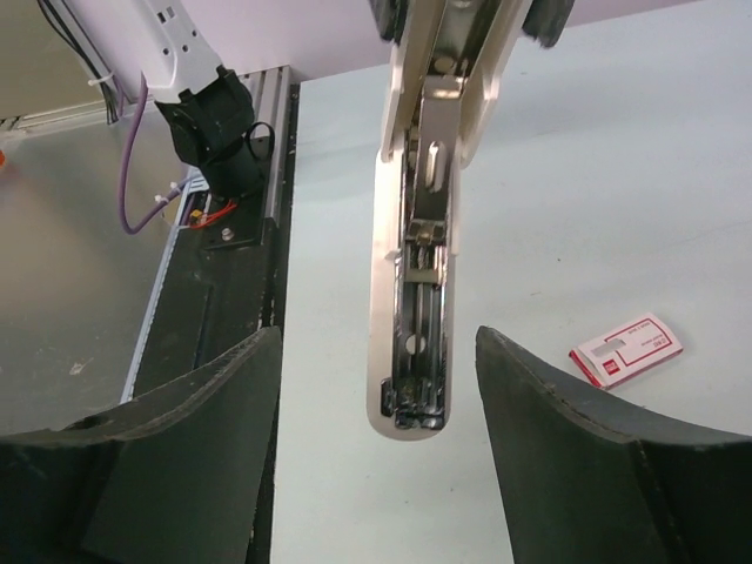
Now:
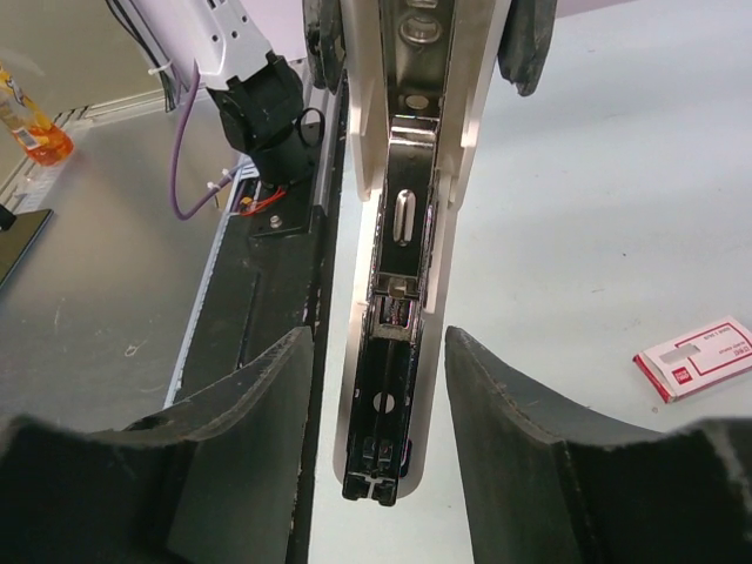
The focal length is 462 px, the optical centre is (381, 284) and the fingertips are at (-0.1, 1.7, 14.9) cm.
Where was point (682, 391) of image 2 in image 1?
[611, 381]
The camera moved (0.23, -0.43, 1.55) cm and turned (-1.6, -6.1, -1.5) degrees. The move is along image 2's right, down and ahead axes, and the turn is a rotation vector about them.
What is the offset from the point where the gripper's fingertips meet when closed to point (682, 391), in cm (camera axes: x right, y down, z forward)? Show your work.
In image 1: (611, 381)
Lens distortion: small
Corrected for the turn = (611, 381) rotated by (1.6, 6.1, 1.5) degrees = (672, 380)
Shift in y = 380 - 391 = -11 px
Pixels from centre = 380 - 284 = 96 px
Depth = (focal length · move down - pixels from centre · move ahead) / shift = (462 · (-0.43) - 96 · 1.55) / (-11) = (-198.66 - 148.8) / (-11) = -347.46 / (-11) = 31.6 cm
Right of the camera ≈ 20.9 cm
Down from the camera ≈ 7.5 cm
Offset = (right, down, depth) - fingertips = (20.9, 7.5, 31.6) - (-0.1, 1.7, 14.9) = (21.0, 5.8, 16.7) cm
If I closed now, would that point be between the fingertips? no
